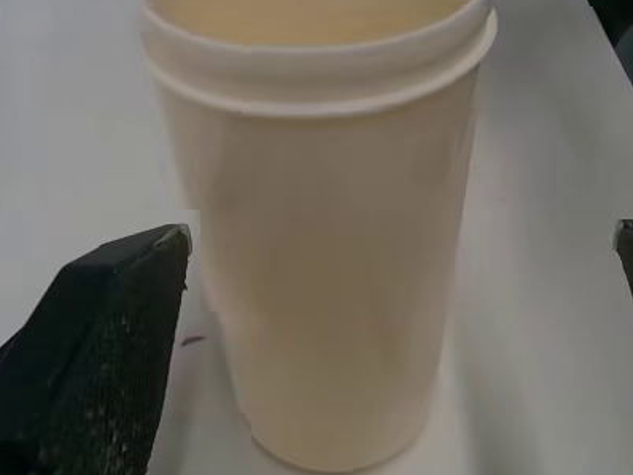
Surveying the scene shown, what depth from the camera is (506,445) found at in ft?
0.470

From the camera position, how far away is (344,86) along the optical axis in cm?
7.7

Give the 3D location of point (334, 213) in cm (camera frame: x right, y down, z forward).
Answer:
(0.3, -0.3, 9.0)

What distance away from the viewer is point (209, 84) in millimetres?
80

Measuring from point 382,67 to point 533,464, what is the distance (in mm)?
103

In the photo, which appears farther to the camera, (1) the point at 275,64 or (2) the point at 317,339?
(2) the point at 317,339

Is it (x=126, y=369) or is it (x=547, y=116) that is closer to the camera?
(x=126, y=369)

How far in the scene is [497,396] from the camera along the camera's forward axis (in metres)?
0.152

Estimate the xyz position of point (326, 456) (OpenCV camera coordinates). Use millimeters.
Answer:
(2, 46, 137)

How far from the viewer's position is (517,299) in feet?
0.565

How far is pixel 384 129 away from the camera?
8.2 cm

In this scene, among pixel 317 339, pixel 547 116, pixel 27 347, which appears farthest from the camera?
pixel 547 116

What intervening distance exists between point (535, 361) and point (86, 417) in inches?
4.75

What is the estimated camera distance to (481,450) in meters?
0.143

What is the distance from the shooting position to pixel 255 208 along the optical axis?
0.091 metres

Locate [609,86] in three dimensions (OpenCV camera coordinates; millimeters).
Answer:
(130, -67, 267)

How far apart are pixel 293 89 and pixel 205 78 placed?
0.46 inches

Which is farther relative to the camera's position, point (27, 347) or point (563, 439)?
point (563, 439)

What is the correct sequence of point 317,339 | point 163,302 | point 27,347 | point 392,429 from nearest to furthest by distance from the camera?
point 27,347, point 163,302, point 317,339, point 392,429

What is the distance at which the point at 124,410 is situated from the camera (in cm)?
7.7

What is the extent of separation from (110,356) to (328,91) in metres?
0.040
